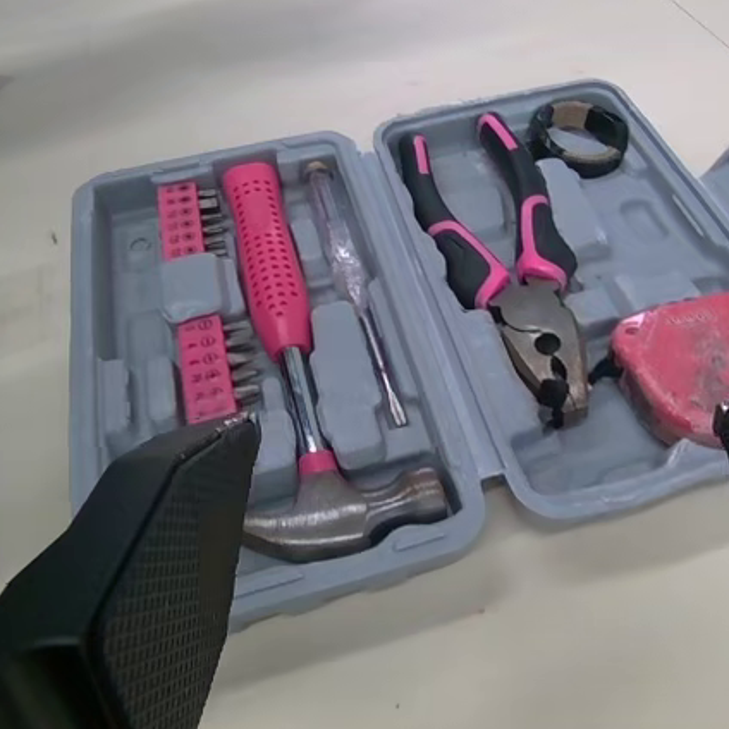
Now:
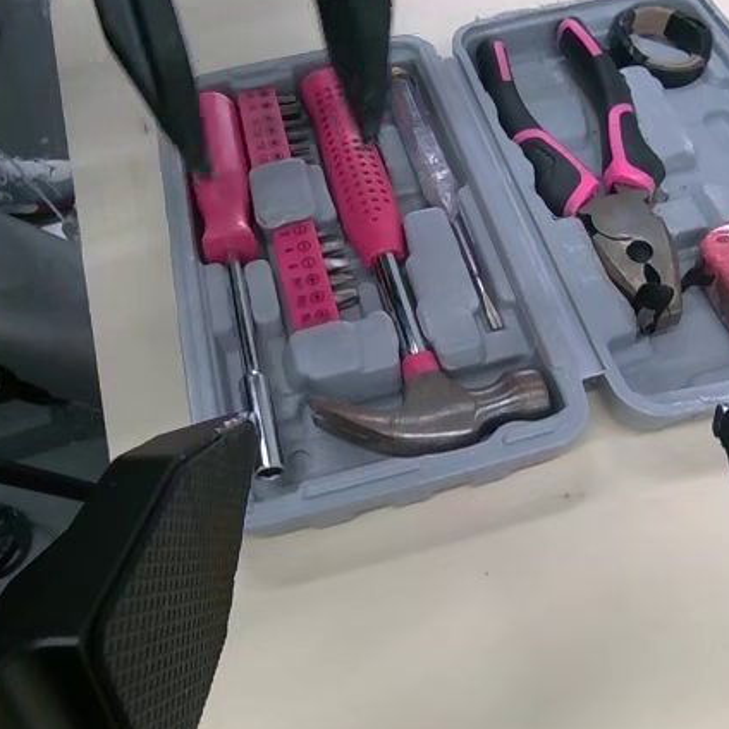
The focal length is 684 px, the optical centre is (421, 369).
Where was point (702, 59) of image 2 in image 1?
[618, 151]
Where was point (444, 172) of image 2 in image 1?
[355, 266]
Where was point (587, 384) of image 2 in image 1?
[486, 484]
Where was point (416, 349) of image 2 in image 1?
[314, 448]
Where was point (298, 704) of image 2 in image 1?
out of view
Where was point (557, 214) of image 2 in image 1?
[467, 306]
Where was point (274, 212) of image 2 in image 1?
[181, 306]
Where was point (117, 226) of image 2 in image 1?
[28, 320]
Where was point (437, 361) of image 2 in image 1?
[335, 460]
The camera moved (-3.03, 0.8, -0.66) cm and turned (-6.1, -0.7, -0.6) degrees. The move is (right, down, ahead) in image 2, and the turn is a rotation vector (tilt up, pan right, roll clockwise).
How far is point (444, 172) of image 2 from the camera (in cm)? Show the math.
In image 1: (355, 266)
Lens distortion: small
With the camera's turn undone = (355, 266) rotated by (6.1, 0.7, 0.6) degrees = (364, 190)
Shift in x = 364 − 444 = -80 px
Pixels from centre = 364 − 421 = -57 px
Depth = (focal length × move right − pixels from centre × move ahead) / shift = (684 × (-3.03) − (-57) × (-0.66)) / (-80) = (-2072.52 − 37.62) / (-80) = -2110.14 / (-80) = 26.4 cm
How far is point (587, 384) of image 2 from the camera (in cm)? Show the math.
In image 1: (486, 484)
Lens distortion: small
With the camera's turn undone = (486, 484) rotated by (6.1, 0.7, 0.6) degrees = (493, 411)
Shift in x = 493 − 587 = -94 px
Pixels from centre = 493 − 421 = 72 px
Depth = (focal length × move right − pixels from centre × move ahead) / shift = (684 × (-3.03) − 72 × (-0.66)) / (-94) = (-2072.52 − (-47.52)) / (-94) = -2025 / (-94) = 21.5 cm
